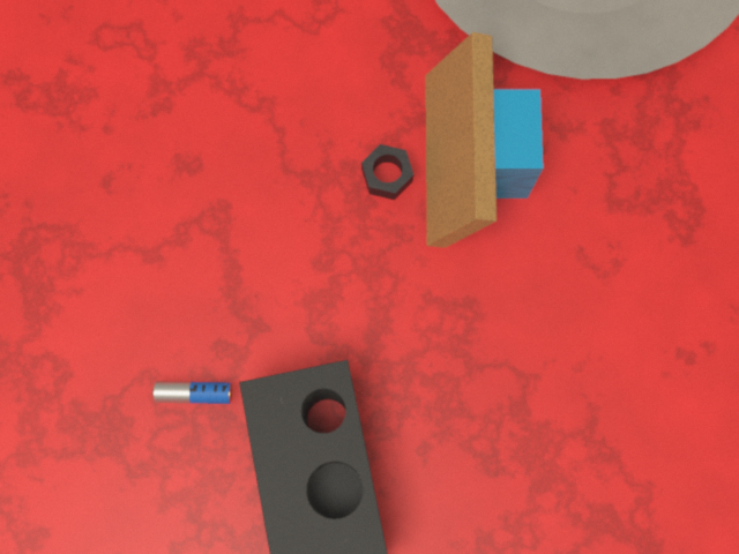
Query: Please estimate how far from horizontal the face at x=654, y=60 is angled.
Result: Approximately 10°
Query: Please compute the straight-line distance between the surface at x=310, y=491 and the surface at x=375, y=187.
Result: Approximately 8.2 inches
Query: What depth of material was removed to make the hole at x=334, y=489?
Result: Approximately 1.3 inches
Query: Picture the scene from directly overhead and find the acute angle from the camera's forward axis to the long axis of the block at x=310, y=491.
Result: Approximately 12°
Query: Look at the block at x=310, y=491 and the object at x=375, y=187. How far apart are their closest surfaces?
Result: Approximately 4.9 inches
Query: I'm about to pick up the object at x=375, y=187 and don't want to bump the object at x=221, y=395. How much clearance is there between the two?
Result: Approximately 6.4 inches
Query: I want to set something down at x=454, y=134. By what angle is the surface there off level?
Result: Approximately 68°
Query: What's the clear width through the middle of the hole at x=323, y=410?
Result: Approximately 1.1 inches
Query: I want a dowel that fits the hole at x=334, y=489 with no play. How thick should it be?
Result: Approximately 1.3 inches
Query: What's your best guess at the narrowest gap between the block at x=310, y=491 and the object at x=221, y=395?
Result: Approximately 0.5 inches
